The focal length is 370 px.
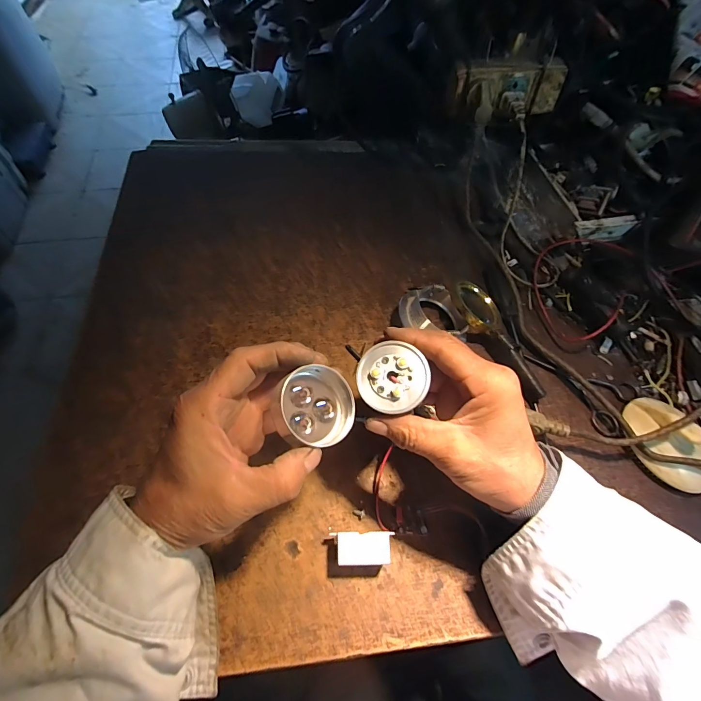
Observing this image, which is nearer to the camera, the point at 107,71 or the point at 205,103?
the point at 205,103

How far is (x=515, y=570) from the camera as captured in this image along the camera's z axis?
250 mm

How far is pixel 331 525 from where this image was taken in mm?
312

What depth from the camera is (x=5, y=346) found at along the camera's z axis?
118.7 cm

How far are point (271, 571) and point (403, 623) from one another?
0.359 feet

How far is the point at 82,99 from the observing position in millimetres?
1926

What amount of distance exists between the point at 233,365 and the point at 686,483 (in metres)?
0.424

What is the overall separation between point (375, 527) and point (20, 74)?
2.387 m

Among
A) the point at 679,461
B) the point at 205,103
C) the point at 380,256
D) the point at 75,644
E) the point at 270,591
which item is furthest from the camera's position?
the point at 205,103

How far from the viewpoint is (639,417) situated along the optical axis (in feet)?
1.229

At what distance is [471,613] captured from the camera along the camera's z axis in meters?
0.292

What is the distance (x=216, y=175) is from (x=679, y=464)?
631mm

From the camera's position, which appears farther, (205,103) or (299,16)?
(299,16)

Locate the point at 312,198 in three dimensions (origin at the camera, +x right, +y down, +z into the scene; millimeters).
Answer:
(-51, -202, 489)

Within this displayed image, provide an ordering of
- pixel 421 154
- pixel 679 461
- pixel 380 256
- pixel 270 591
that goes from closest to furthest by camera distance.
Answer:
pixel 270 591, pixel 679 461, pixel 380 256, pixel 421 154

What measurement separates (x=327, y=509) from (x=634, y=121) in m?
0.595

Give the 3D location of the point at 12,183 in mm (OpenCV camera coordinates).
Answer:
(-1298, -643, 1413)

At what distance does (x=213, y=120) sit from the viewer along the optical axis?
1269mm

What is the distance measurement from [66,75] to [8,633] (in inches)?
110.64

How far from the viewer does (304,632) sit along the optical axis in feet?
0.905

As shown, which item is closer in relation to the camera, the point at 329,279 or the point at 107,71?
the point at 329,279

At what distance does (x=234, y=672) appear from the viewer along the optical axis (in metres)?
0.261

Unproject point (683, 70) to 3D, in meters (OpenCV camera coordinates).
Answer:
(0.413, -0.346, 0.455)
